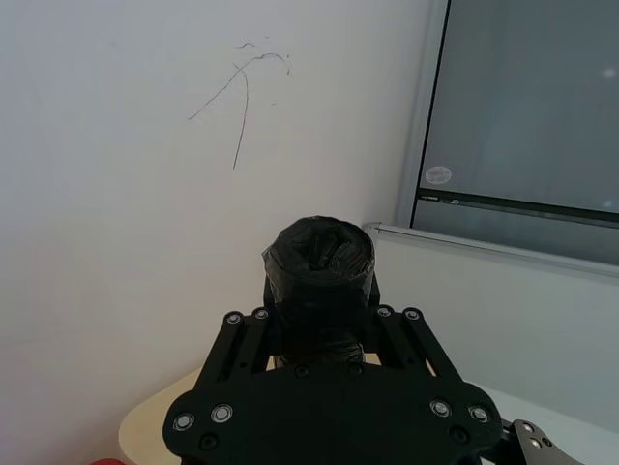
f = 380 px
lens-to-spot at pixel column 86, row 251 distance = 0.29m
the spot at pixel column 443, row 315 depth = 0.81m
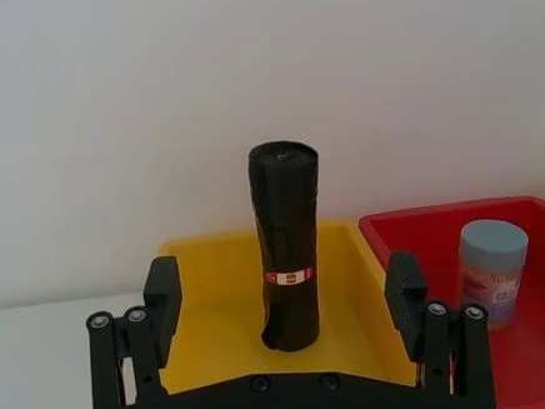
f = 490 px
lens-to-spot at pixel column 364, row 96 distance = 0.44m
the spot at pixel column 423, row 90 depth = 0.45m
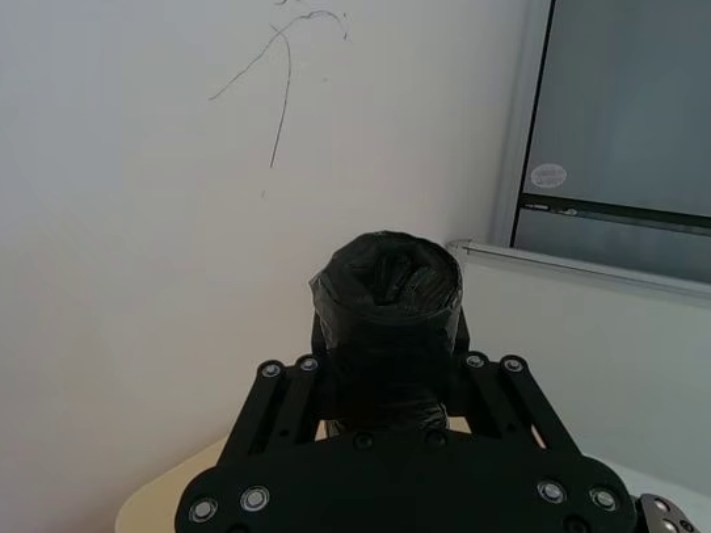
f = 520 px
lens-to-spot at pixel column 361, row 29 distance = 0.48m
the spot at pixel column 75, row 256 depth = 0.29m
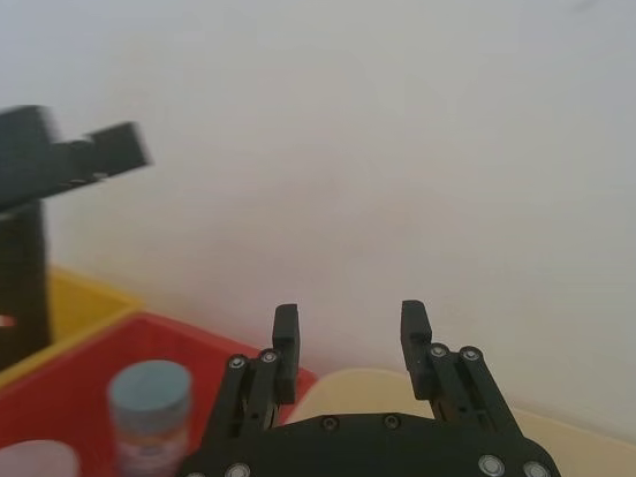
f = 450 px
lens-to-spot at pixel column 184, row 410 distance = 0.29m
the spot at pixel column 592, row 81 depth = 0.25m
